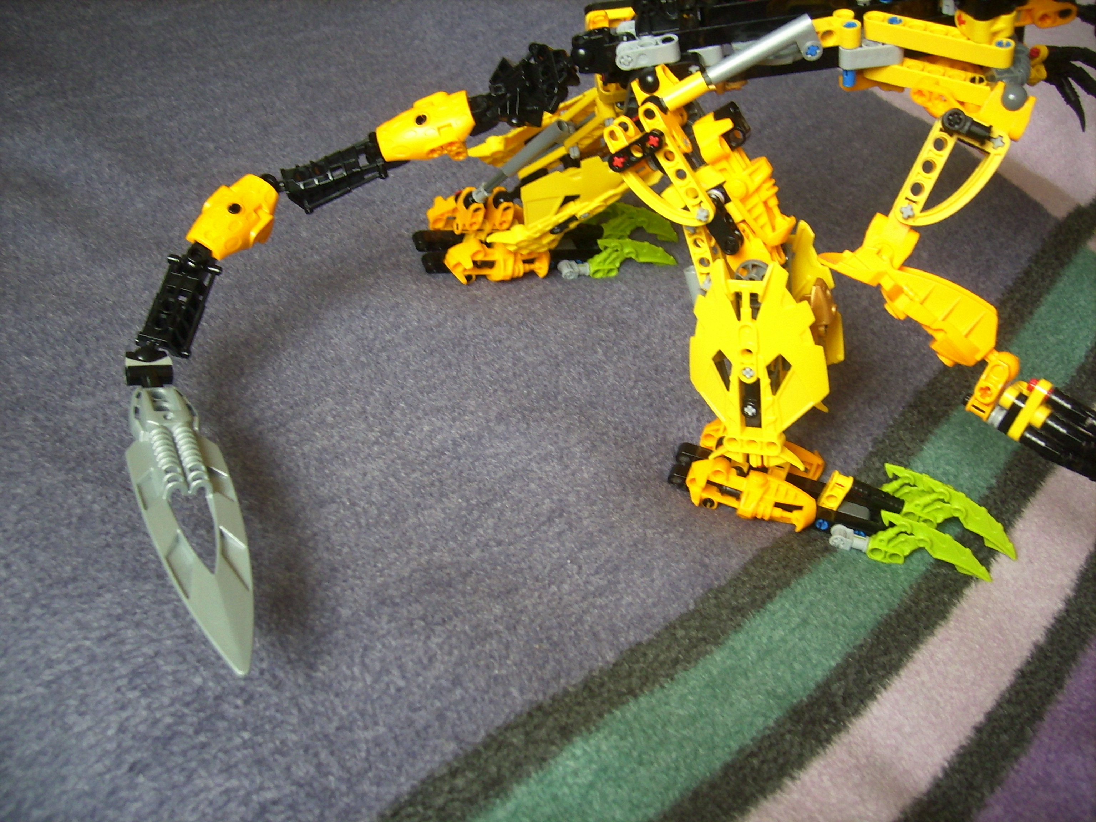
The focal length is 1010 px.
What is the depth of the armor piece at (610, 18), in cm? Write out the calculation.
Endpoints: (584, 18), (635, 13)
True size ≈ 2.1 cm
Apparent size = √((635 − 584)² + (18 − 13)²) = 51 px
Depth = focal length × true size / apparent size = 1010 × 2.1 / 51 = 41.6 cm
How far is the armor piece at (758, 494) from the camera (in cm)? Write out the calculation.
Endpoints: (687, 474), (816, 509)
True size ≈ 5.7 cm
Apparent size = √((816 − 687)² + (509 − 474)²) = 134 px
Depth = focal length × true size / apparent size = 1010 × 5.7 / 134 = 43.0 cm
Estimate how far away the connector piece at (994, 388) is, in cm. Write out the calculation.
Endpoints: (1010, 352), (975, 414)
True size ≈ 2.3 cm
Apparent size = √((1010 − 975)² + (414 − 352)²) = 71 px
Depth = focal length × true size / apparent size = 1010 × 2.3 / 71 = 32.7 cm
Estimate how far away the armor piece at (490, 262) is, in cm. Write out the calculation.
Endpoints: (443, 261), (549, 252)
True size ≈ 5.8 cm
Apparent size = √((549 − 443)² + (261 − 252)²) = 106 px
Depth = focal length × true size / apparent size = 1010 × 5.8 / 106 = 55.3 cm
